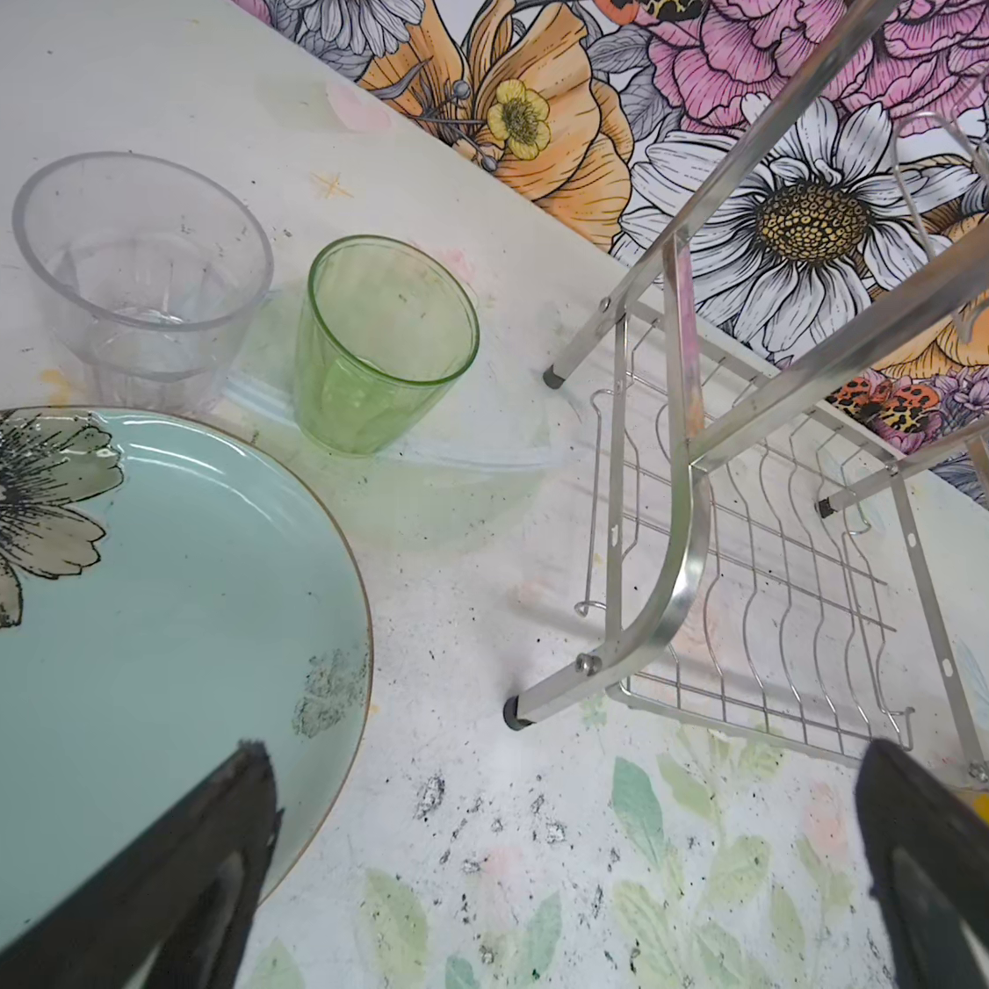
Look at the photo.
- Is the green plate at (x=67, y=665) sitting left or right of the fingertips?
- Left.
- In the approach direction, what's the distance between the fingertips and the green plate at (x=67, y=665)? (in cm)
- 10.6 centimetres.
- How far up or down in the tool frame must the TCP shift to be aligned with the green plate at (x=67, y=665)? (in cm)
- Down by 8.3 centimetres.
